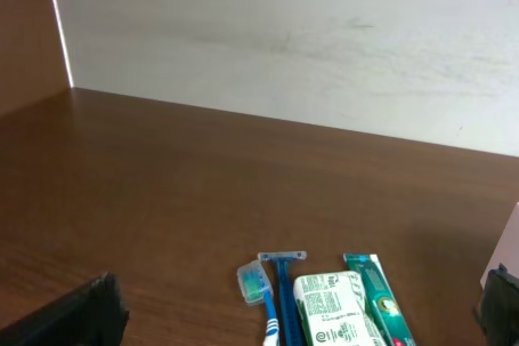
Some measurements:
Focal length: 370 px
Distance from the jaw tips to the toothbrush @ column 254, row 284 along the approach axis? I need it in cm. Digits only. 16
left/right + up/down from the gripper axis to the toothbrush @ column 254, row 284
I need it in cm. left by 4 / down by 16
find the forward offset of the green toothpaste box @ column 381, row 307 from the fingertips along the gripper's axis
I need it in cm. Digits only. 14
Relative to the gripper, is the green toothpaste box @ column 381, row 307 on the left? No.
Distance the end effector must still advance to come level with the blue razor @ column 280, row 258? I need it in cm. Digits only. 20
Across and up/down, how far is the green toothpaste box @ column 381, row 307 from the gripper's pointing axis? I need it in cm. right by 6 / down by 16
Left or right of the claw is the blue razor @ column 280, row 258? left
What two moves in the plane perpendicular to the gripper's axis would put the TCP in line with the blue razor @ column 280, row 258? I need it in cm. left by 2 / down by 16
